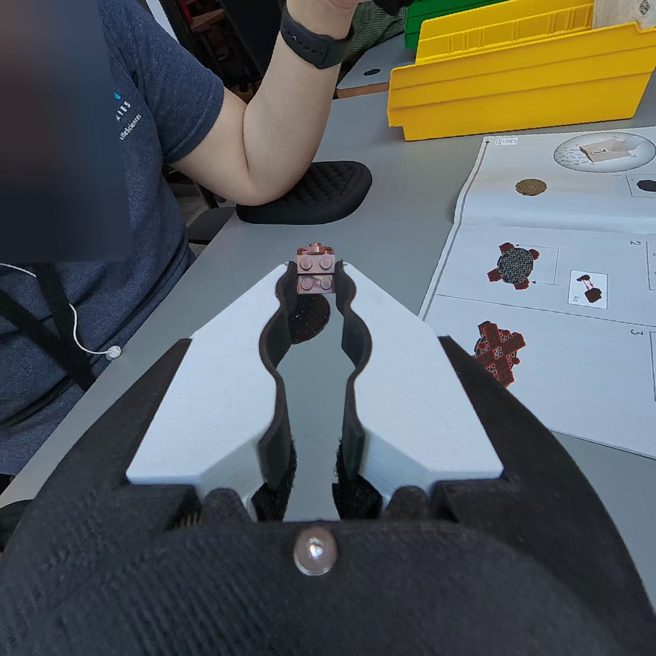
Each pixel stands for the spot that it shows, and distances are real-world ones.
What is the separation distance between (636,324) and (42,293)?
1.523 feet

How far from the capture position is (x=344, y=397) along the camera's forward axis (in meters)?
0.288

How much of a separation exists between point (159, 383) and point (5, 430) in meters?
0.394

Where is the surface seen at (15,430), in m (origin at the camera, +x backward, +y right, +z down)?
(-0.359, -0.303, 0.096)

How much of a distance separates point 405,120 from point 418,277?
0.925 feet

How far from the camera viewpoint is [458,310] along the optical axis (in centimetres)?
30.4

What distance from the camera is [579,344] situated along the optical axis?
0.259 m

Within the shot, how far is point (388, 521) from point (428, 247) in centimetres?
33.7

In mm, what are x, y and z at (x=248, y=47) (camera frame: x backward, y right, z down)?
(-1108, -260, -920)

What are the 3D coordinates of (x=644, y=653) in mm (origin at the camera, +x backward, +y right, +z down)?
(-49, 38, 39)

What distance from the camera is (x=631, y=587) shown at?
54 millimetres

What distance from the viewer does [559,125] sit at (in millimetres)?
438

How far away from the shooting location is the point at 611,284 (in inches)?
11.10

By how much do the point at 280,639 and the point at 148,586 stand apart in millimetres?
18

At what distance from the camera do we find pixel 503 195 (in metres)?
0.359

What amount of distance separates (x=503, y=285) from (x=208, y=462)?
0.984ft

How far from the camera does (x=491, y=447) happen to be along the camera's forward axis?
7.1 centimetres

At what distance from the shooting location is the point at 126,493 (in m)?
0.063
